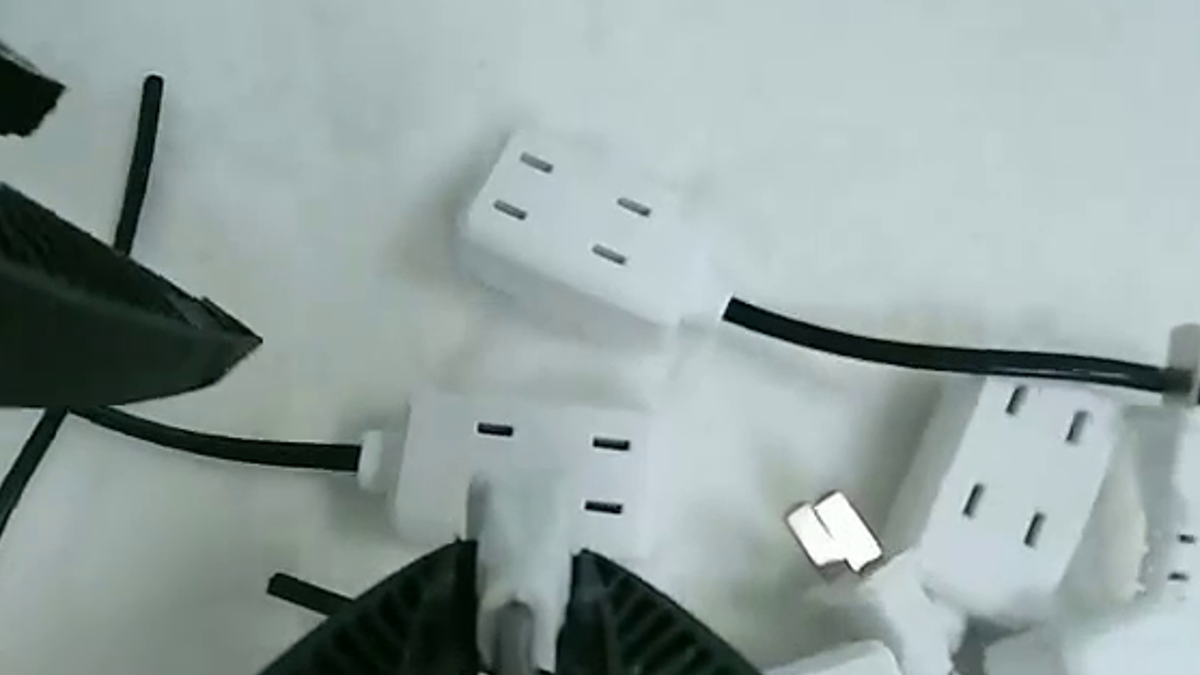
Q: If the arm carries something sideways from the white plug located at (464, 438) to the white outlet block located at (1009, 466), which direction does it move across the picture, right or left?
A: right
Q: Turn this picture upside down. Is the white outlet block located at (1009, 466) then on the right or left of the white plug?
A: left
